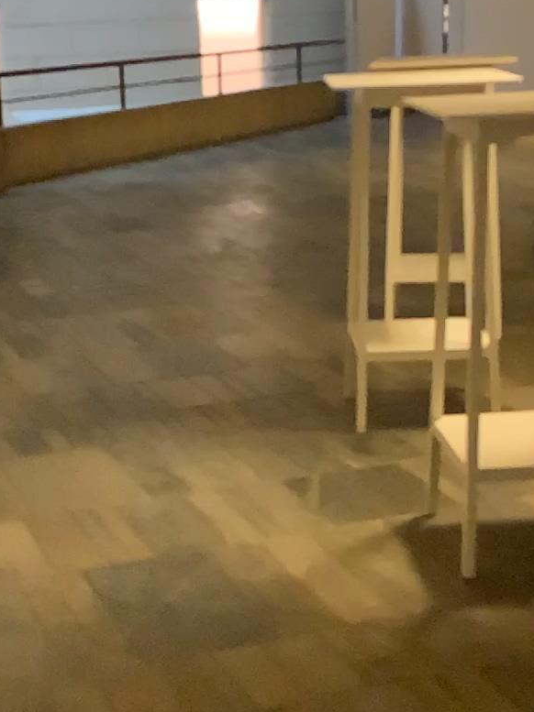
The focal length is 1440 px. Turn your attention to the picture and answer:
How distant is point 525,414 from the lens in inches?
158

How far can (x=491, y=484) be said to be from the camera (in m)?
3.81

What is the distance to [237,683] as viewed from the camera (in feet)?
10.3

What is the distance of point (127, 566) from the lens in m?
3.80

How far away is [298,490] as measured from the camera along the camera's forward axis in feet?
14.1
